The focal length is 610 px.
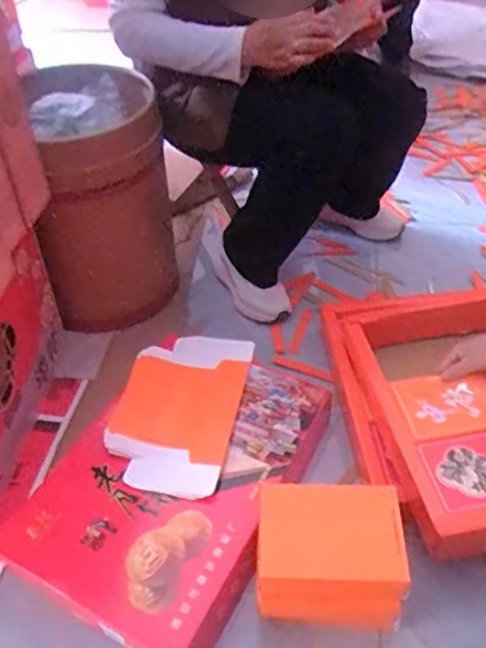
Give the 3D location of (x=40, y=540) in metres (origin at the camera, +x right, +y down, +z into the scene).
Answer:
(-0.272, 0.291, 0.813)

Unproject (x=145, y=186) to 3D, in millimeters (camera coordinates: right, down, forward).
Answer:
(-168, -236, 1053)

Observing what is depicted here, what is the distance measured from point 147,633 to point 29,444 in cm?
40.1

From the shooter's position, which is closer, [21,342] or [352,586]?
[352,586]

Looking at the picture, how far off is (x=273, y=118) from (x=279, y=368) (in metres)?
0.417

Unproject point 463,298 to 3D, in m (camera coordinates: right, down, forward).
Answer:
(0.365, -0.041, 1.025)

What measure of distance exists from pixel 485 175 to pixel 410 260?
0.383 m

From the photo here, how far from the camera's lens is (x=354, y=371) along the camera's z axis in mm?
1013

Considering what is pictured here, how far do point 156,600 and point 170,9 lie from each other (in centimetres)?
84.1

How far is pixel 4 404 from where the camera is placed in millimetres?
932

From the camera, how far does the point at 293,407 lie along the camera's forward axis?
3.115 ft

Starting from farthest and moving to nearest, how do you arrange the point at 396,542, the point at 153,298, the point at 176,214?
the point at 176,214, the point at 153,298, the point at 396,542

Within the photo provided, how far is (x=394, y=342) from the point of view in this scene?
1022 millimetres

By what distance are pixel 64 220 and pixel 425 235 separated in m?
0.768

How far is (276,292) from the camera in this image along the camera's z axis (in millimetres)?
1196

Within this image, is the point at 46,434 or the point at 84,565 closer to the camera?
the point at 84,565

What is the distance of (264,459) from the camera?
0.889 metres

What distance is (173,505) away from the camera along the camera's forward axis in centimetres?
84.7

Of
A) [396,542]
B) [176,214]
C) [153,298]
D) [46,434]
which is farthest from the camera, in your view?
[176,214]

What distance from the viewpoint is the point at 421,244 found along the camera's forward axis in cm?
131.9

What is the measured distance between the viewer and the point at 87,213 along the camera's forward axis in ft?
3.337

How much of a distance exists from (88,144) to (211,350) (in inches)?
14.83

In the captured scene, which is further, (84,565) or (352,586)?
(84,565)
